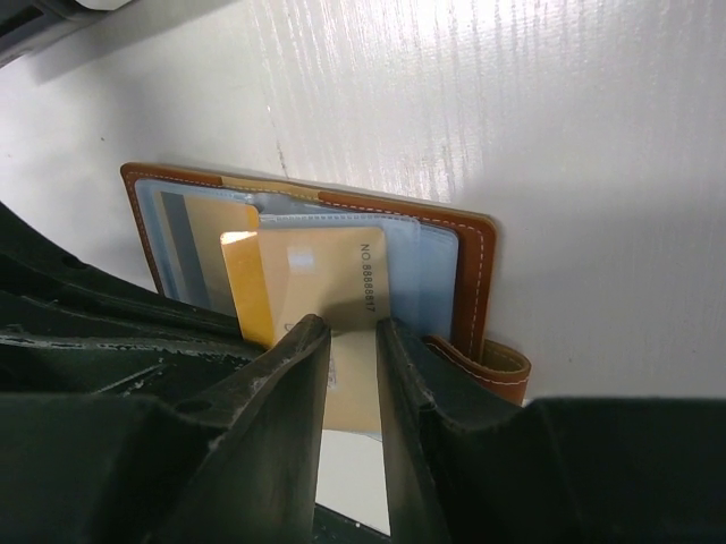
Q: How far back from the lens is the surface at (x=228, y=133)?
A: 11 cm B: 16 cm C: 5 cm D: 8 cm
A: B: 16 cm
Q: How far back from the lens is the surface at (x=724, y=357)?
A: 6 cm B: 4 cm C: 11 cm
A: C: 11 cm
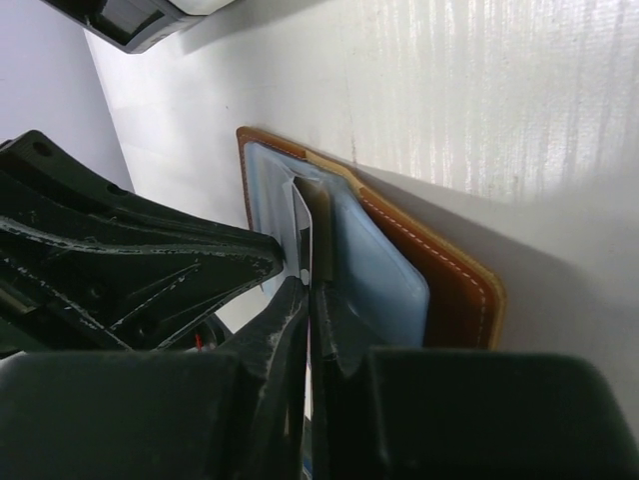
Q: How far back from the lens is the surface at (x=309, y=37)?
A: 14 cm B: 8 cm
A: A: 14 cm
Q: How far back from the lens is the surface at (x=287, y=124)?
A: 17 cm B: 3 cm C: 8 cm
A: A: 17 cm
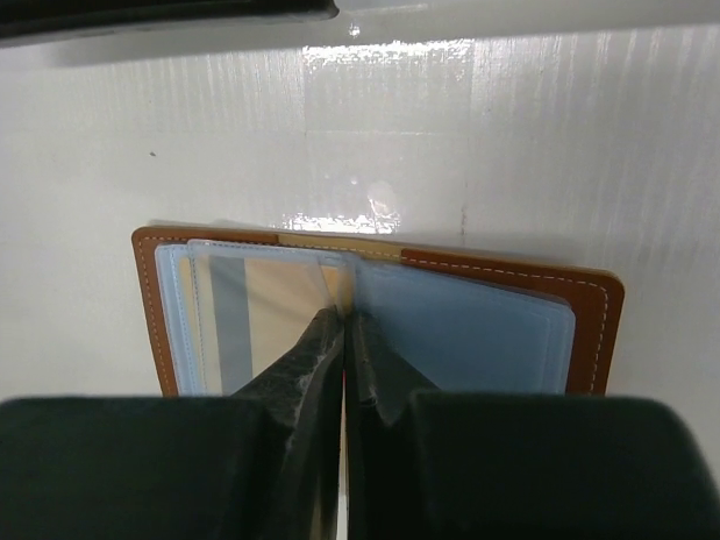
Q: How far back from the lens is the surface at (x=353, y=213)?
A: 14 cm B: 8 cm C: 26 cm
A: A: 14 cm
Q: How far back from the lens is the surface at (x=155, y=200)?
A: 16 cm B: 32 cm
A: A: 16 cm
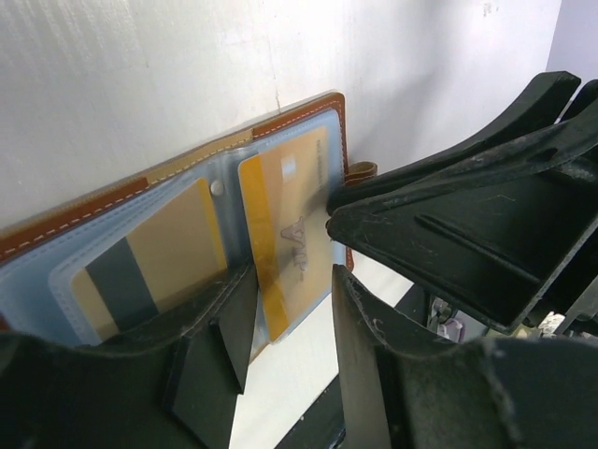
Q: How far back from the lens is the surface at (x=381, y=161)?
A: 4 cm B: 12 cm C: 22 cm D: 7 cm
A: C: 22 cm
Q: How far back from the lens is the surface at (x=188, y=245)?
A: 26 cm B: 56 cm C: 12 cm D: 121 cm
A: C: 12 cm
